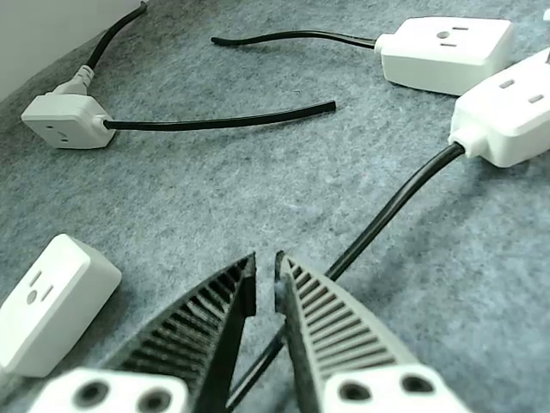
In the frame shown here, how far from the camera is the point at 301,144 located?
0.182m

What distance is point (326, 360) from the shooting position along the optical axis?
3.18 inches

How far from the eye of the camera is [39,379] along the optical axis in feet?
0.487

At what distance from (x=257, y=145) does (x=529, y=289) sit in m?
0.126

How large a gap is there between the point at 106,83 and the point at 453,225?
0.252 m

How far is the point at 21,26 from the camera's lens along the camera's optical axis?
0.305 metres

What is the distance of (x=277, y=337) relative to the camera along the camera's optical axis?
12.5 cm

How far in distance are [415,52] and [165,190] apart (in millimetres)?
131

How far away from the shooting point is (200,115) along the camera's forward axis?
8.73 inches

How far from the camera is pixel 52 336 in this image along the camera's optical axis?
14.2 cm

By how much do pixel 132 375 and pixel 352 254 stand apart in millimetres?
77

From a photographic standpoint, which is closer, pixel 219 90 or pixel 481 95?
pixel 481 95

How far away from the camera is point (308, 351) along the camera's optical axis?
83 mm

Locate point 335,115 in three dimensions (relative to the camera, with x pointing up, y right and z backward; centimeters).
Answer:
(4.4, 2.9, -18.7)

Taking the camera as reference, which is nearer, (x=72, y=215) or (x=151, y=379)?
(x=151, y=379)

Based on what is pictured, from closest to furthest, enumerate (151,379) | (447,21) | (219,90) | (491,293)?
(151,379) → (491,293) → (447,21) → (219,90)

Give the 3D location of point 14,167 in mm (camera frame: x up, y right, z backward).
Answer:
(25, -167, -250)
